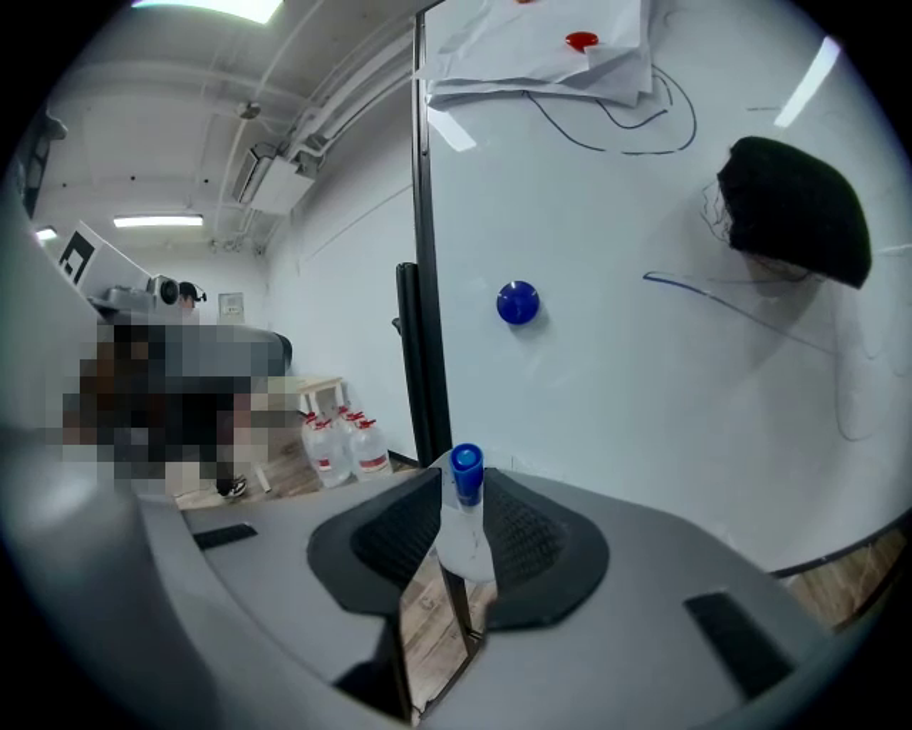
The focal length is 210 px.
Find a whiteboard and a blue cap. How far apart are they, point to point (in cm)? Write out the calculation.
Whiteboard: at (629, 355), depth ≈ 11.3 cm
Blue cap: at (517, 300), depth ≈ 13.6 cm
Difference in the image plane ≈ 7.7 cm
Depth difference = 13.6 − 11.3 = 2.3 cm
Straight-line distance = √(difference in the image plane² + depth difference²) = √(7.7² + 2.3²) = 8.0 cm
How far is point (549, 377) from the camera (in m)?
0.14
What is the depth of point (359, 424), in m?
1.49
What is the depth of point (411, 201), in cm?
127.4
